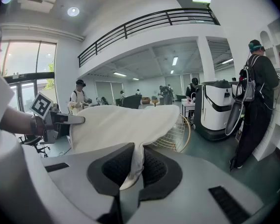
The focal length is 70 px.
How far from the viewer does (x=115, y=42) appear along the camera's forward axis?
2.062 metres

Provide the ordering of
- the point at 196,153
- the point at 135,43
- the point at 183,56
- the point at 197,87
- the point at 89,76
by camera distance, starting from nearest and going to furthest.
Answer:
the point at 196,153
the point at 197,87
the point at 135,43
the point at 183,56
the point at 89,76

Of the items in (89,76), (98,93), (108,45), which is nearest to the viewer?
(108,45)

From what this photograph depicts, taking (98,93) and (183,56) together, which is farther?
(98,93)

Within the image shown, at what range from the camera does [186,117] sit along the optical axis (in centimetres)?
222.1

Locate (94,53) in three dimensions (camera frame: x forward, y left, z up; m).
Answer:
(2.503, 2.043, 2.654)

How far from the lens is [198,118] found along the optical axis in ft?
4.696

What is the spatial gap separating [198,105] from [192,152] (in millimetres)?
983

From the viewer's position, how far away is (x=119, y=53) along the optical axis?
200.5 cm

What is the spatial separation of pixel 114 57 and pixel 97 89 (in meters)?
3.279

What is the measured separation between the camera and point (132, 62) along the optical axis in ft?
11.040

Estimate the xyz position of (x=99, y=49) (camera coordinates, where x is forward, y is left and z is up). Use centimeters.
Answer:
(238.5, 176.2, 271.6)

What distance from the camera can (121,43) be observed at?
72.53 inches

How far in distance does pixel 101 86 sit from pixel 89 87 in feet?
3.155

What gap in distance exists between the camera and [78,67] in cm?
307.9

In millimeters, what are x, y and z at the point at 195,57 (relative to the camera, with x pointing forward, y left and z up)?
(2760, -2858, 2708)

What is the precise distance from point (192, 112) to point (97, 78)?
5.715 metres

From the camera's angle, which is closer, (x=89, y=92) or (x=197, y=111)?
(x=197, y=111)

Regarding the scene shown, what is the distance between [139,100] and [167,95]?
10.762 ft

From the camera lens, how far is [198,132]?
1.400 m

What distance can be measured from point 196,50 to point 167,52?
4.178ft

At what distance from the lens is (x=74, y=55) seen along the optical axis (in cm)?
263.5
